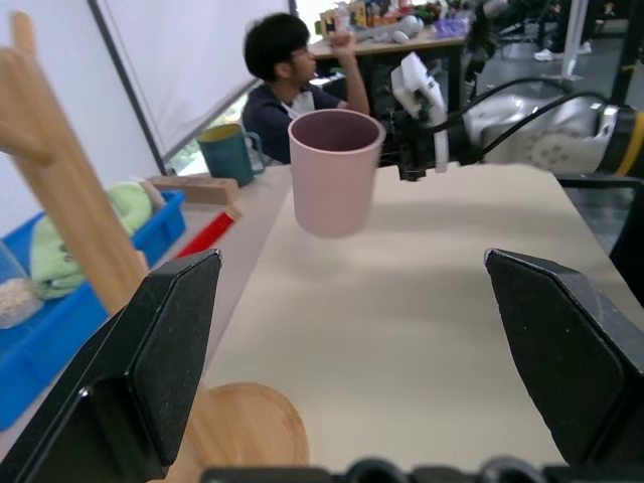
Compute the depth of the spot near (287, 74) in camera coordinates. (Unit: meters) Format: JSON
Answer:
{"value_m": 1.218}
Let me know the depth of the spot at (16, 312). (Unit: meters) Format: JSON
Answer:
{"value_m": 0.478}
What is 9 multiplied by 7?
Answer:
Sixty-three
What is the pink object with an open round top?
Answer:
It is a pink cup.
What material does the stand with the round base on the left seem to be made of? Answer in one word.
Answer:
Wood
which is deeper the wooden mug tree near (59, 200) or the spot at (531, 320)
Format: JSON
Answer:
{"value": "wooden mug tree near (59, 200)"}
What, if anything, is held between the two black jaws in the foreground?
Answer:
The black jaws in the foreground are open and holding nothing.
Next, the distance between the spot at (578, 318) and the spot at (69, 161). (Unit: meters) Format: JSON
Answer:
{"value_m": 0.185}
